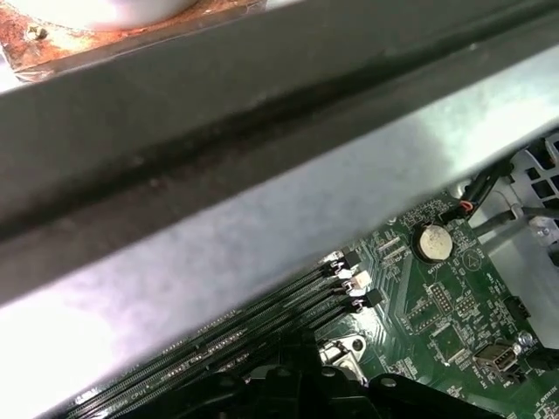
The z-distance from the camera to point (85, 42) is 19.5 cm.
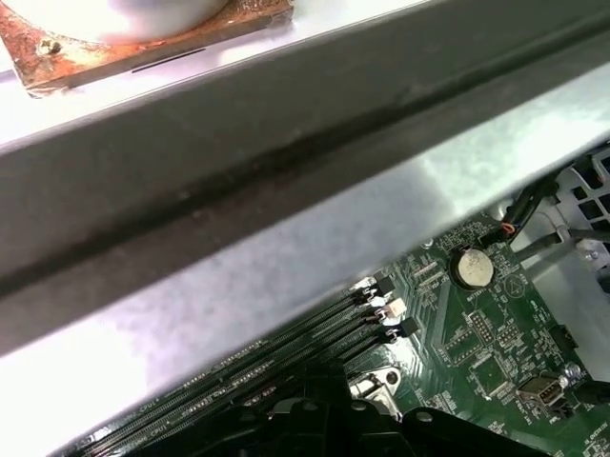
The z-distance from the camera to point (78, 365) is 2.2 cm.
